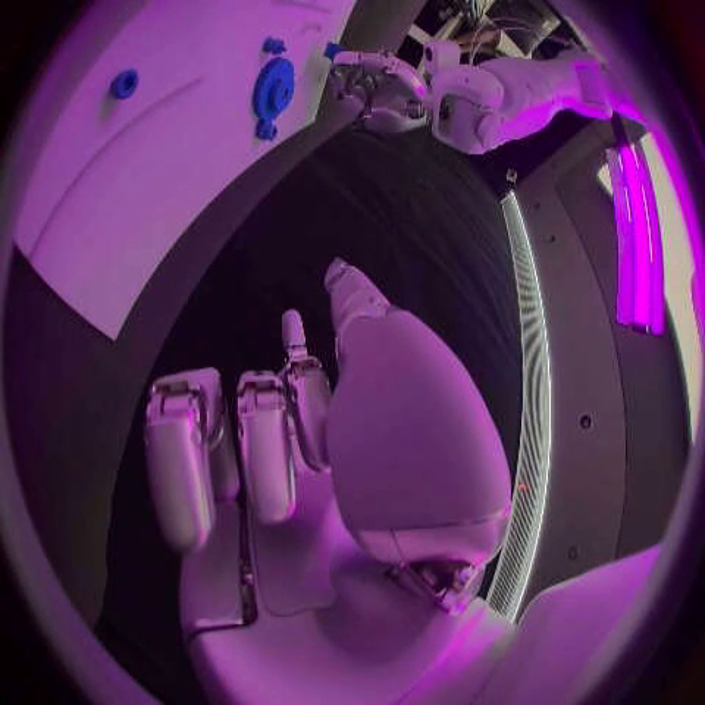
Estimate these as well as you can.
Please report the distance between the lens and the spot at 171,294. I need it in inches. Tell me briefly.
6.8 inches.

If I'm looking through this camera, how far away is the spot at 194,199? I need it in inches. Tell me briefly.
Somewhere near 5.5 inches.

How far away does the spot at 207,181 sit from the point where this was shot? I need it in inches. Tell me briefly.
That's 5.7 inches.

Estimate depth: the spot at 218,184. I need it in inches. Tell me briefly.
Approximately 6.4 inches.

